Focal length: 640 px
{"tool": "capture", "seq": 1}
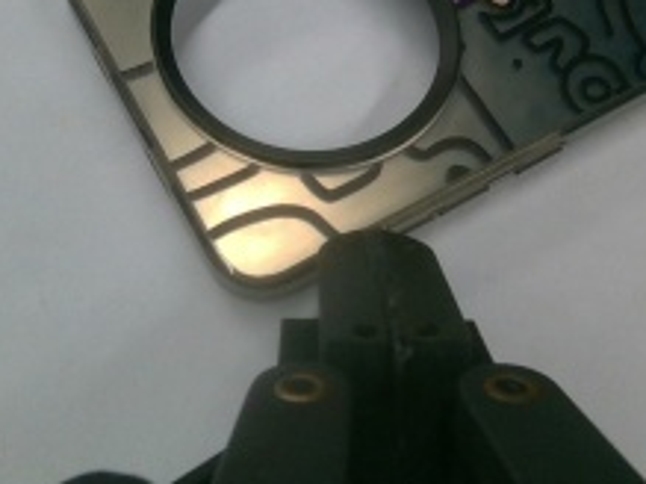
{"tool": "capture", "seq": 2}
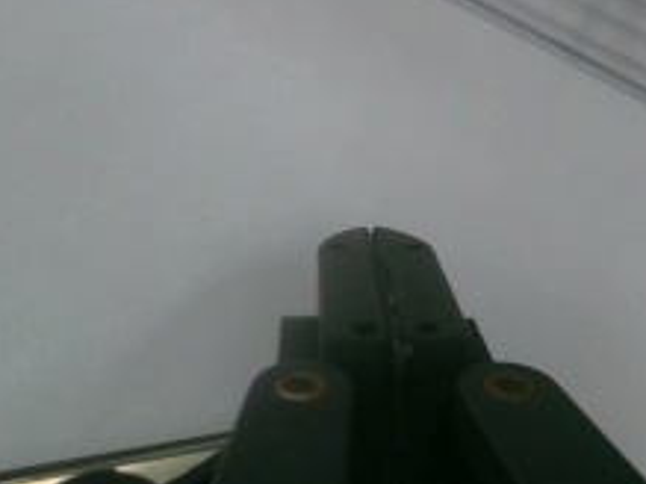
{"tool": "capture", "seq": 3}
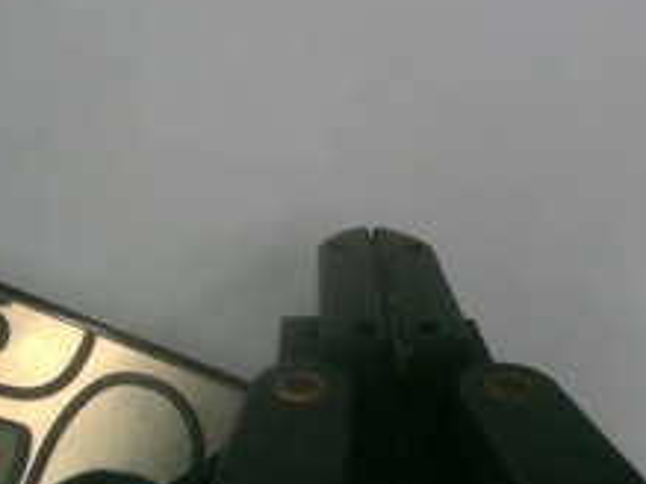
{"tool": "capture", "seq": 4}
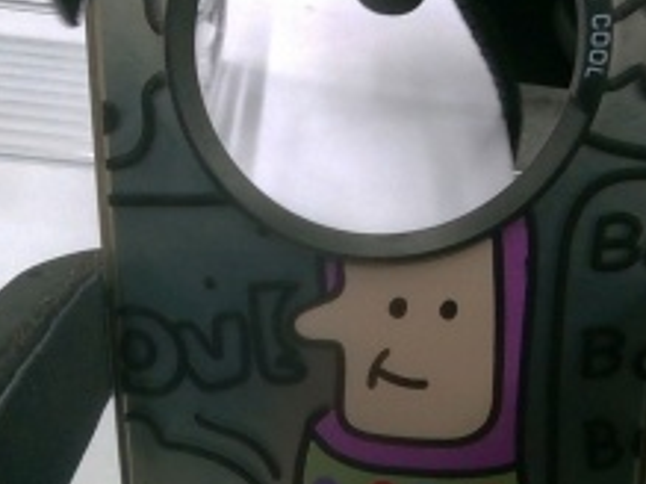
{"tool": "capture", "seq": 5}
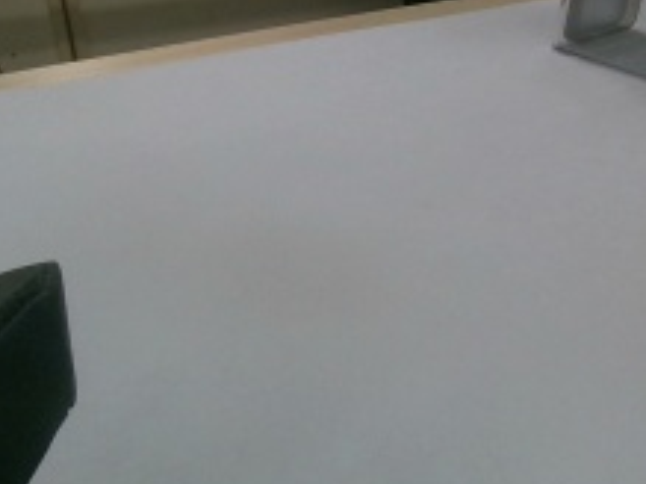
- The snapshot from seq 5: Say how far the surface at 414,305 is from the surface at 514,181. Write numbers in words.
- four inches
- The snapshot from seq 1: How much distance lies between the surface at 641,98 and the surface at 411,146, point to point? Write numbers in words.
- two inches
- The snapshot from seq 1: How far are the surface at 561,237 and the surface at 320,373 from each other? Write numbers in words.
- three inches
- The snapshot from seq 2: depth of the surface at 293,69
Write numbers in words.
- five inches
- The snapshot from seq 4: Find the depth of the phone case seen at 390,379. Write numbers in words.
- three inches
